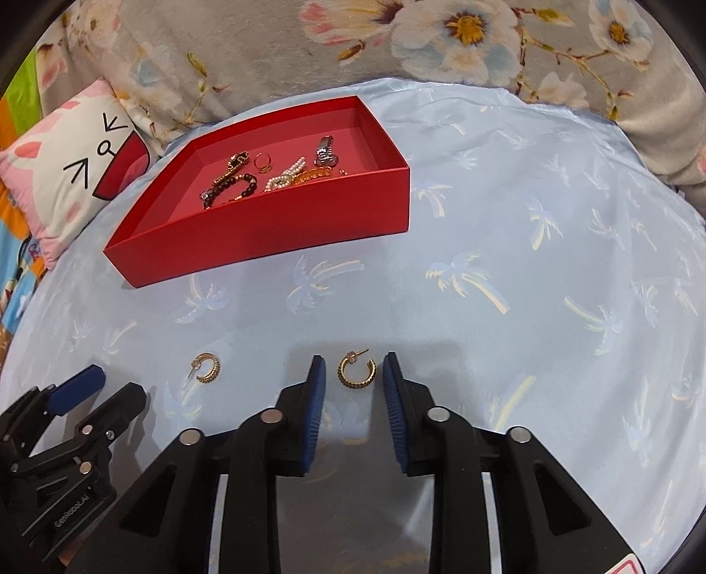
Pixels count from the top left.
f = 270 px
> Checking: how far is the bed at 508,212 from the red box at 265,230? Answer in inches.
It comes to 7.1 in.
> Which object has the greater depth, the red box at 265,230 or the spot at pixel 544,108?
It's the spot at pixel 544,108.
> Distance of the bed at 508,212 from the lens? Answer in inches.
Somewhere near 7.3 in.
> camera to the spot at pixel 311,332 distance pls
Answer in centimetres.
Roughly 14.4 cm.
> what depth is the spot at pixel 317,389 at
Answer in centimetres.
Somewhere near 10.1 cm.
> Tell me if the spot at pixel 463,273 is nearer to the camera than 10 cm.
no
